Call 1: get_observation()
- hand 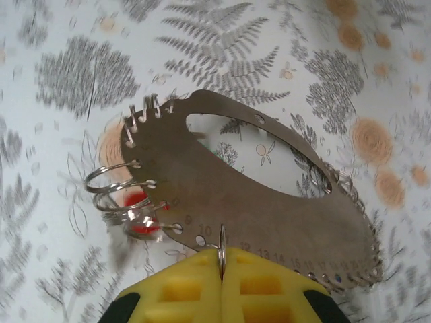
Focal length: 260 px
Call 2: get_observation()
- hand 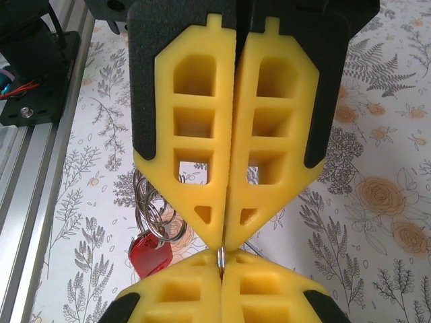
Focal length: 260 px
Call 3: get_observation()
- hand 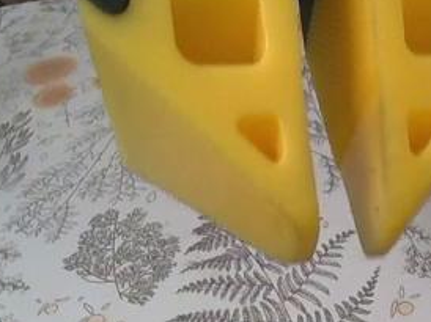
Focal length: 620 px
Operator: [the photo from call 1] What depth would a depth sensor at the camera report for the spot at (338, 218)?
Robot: 7.4 in.
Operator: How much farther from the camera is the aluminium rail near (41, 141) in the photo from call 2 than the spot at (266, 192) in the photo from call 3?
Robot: 9.1 in.
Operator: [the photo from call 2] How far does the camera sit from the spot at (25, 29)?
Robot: 11.9 in.
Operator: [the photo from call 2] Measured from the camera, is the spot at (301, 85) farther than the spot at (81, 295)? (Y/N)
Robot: N.
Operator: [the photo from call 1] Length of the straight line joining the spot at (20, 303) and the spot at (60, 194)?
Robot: 2.3 in.
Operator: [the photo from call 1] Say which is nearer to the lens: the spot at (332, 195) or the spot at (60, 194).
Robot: The spot at (60, 194).
